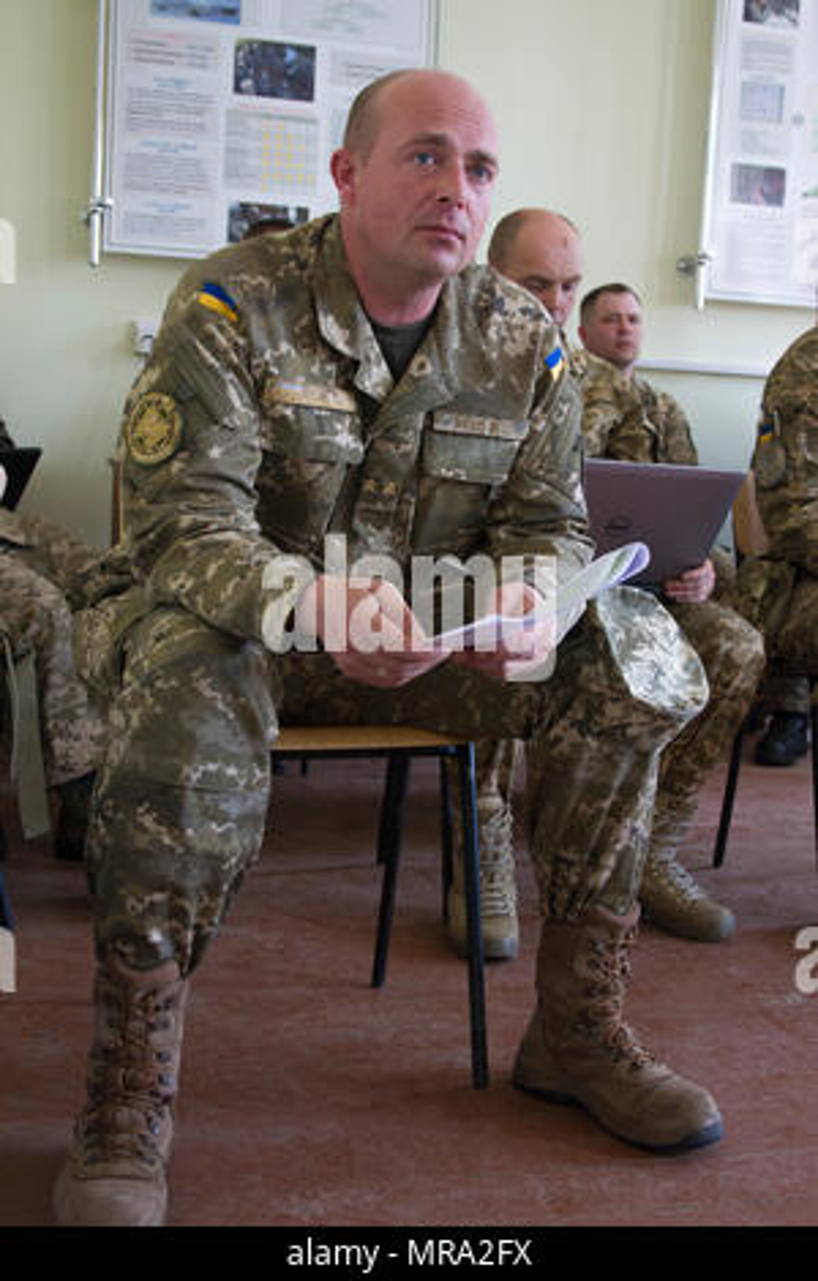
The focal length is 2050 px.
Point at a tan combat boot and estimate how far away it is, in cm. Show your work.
Pixel: (126, 1102)
Edge pixels: (104, 1225), (148, 971)
Apparent size = √((148 - 104)² + (1225 - 971)²) = 258 px
Actual size ≈ 26.0 cm
Depth = focal length · actual size / apparent size = 2050 · 26.0 / 258 = 206.6 cm
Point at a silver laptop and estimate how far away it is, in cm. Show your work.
Pixel: (658, 511)
Edge pixels: (587, 502), (726, 519)
Apparent size = √((726 - 587)² + (519 - 502)²) = 140 px
Actual size ≈ 20.6 cm
Depth = focal length · actual size / apparent size = 2050 · 20.6 / 140 = 301.6 cm
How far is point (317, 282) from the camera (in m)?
2.405
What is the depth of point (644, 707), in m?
2.242
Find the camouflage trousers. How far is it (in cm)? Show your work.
Pixel: (252, 693)
Edge pixels: (94, 802), (699, 710)
Apparent size = √((699 - 94)² + (802 - 710)²) = 612 px
Actual size ≈ 63.2 cm
Depth = focal length · actual size / apparent size = 2050 · 63.2 / 612 = 211.7 cm
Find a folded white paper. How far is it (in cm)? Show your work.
Pixel: (554, 606)
Edge pixels: (437, 647), (650, 554)
Apparent size = √((650 - 437)² + (647 - 554)²) = 232 px
Actual size ≈ 24.4 cm
Depth = focal length · actual size / apparent size = 2050 · 24.4 / 232 = 215.6 cm
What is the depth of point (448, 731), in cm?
241.0
